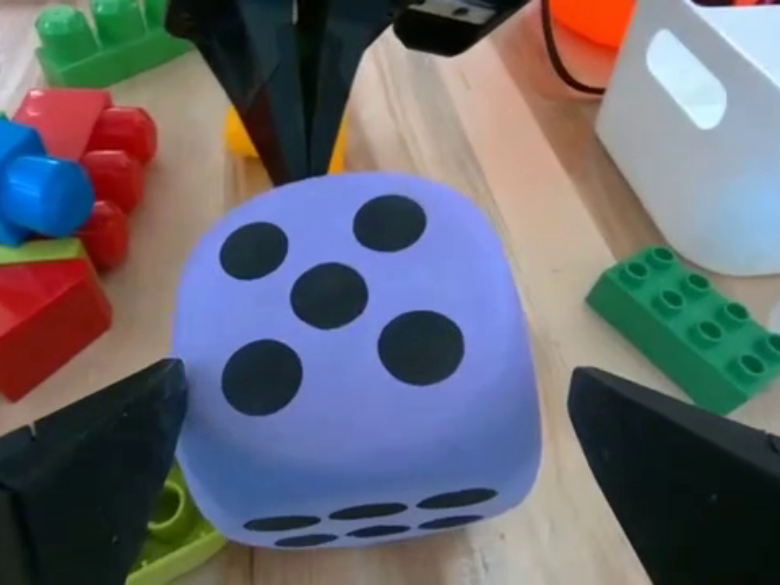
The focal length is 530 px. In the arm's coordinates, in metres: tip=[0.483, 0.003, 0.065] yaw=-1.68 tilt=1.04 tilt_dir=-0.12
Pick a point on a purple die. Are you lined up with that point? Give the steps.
Purple die: at (346, 351)
Going straight down, the gripper lands at: (381, 384)
Error right in the image ≈ -0.008 m
Error up in the image ≈ 0.004 m
Image right, in the arm's axes = (cos(yaw), sin(yaw)) = (cos(-1.68), sin(-1.68)) = (-0.109, -0.994)
Image up, in the arm's axes = (-sin(yaw), cos(yaw)) = (0.994, -0.109)
Move = error right · image right + error up · image up = -0.008 · (-0.109, -0.994) + 0.004 · (0.994, -0.109) = (0.005, 0.008) m
New position = tip + move = (0.483, 0.003) + (0.005, 0.008) = (0.488, 0.011) m
Length of the move = √(0.005² + 0.008²) = 0.009 m
Lined up (within 0.02 m)? 0.009 < 0.02, so yes
